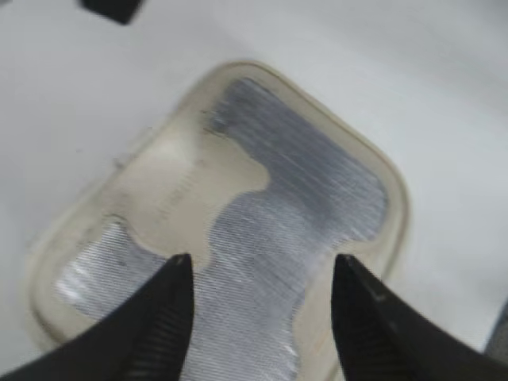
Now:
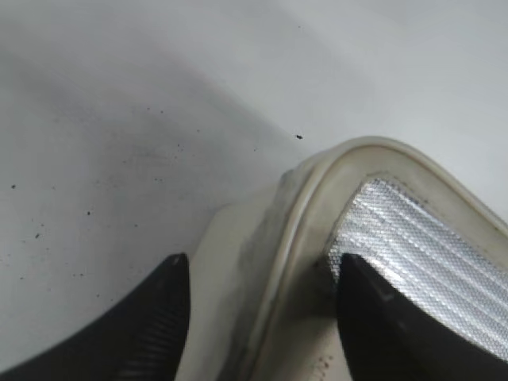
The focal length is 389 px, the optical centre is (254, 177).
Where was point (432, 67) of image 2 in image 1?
[371, 93]
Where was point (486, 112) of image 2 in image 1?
[419, 126]
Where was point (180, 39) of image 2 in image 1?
[183, 68]
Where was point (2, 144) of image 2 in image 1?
[62, 116]
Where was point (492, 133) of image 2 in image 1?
[425, 141]
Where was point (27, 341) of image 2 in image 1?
[46, 232]
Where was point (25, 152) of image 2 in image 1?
[73, 122]
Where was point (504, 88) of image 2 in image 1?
[437, 111]
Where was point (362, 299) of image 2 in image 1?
on the gripper
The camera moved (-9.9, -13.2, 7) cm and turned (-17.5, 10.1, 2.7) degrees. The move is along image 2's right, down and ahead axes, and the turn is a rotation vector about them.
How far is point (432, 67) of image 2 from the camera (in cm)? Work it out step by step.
Match in image 1: (371, 93)
Lens distortion: small
Corrected for the turn = (371, 93) rotated by (17.5, -10.1, -2.7) degrees = (301, -43)
Shift in x = 301 - 432 = -131 px
Pixels from centre = 301 - 254 = 47 px
Depth = (focal length × move right - pixels from centre × move ahead) / shift = (389 × (-9.9) - 47 × 7) / (-131) = (-3851.1 - 329) / (-131) = -4180.1 / (-131) = 31.9 cm
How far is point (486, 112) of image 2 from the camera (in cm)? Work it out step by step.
Match in image 1: (419, 126)
Lens distortion: small
Corrected for the turn = (419, 126) rotated by (17.5, -10.1, -2.7) degrees = (348, -4)
Shift in x = 348 - 486 = -138 px
Pixels from centre = 348 - 254 = 94 px
Depth = (focal length × move right - pixels from centre × move ahead) / shift = (389 × (-9.9) - 94 × 7) / (-138) = (-3851.1 - 658) / (-138) = -4509.1 / (-138) = 32.7 cm
